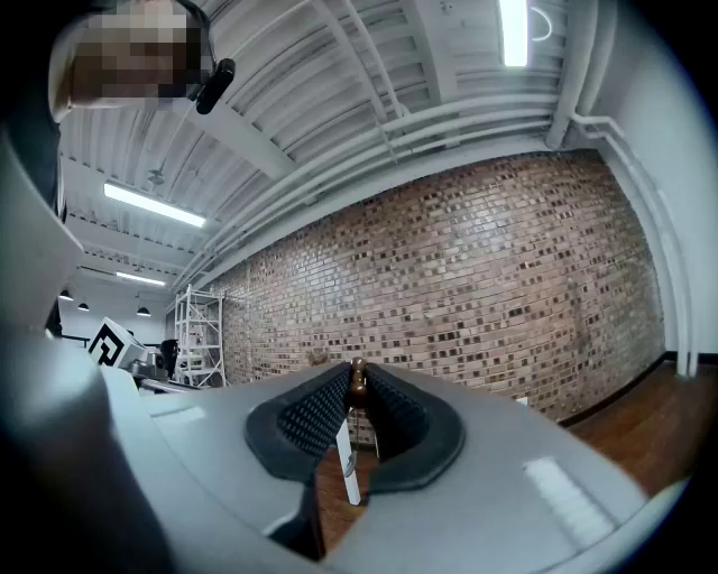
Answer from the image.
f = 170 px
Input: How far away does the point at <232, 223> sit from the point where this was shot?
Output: Roughly 1.81 m from the viewpoint.
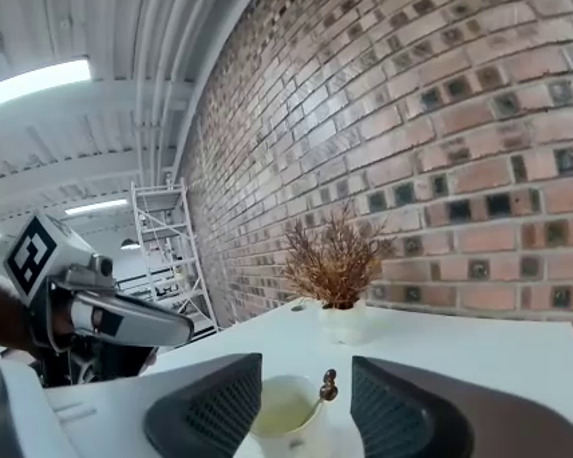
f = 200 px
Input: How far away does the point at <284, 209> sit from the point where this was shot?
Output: Roughly 0.80 m from the viewpoint.
